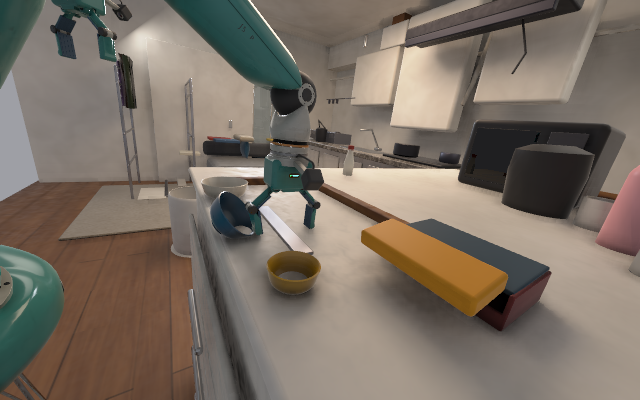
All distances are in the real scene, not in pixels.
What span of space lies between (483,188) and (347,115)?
13.297 feet

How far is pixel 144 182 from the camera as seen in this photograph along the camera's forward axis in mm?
3717

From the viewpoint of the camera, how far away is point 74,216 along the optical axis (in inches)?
94.16

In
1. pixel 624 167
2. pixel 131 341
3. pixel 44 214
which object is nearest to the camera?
pixel 131 341

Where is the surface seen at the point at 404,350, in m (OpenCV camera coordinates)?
(0.080, 0.142, 0.222)

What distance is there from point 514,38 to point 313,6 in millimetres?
2427

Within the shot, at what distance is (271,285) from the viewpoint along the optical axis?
289mm

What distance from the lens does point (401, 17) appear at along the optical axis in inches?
122.35

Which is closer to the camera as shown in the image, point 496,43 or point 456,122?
point 496,43

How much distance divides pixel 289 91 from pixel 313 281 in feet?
0.855

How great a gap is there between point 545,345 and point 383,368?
188 mm

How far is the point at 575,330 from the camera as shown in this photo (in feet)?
0.897

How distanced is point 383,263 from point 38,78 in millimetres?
4690

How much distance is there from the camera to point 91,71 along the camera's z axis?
3.132 meters

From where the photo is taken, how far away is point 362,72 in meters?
3.755

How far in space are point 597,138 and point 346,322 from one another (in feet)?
3.646

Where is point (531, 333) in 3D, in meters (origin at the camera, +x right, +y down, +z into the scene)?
(0.235, 0.148, 0.261)

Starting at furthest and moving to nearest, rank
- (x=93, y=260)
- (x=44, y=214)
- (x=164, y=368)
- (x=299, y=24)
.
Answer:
(x=299, y=24) > (x=44, y=214) > (x=93, y=260) > (x=164, y=368)

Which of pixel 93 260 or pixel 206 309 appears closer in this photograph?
pixel 206 309

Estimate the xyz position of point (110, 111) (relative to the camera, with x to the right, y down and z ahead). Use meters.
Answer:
(-2.984, -1.261, 3.347)

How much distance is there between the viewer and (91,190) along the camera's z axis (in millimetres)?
3133

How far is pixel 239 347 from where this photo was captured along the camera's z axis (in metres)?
0.372

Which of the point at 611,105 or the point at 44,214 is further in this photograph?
the point at 44,214
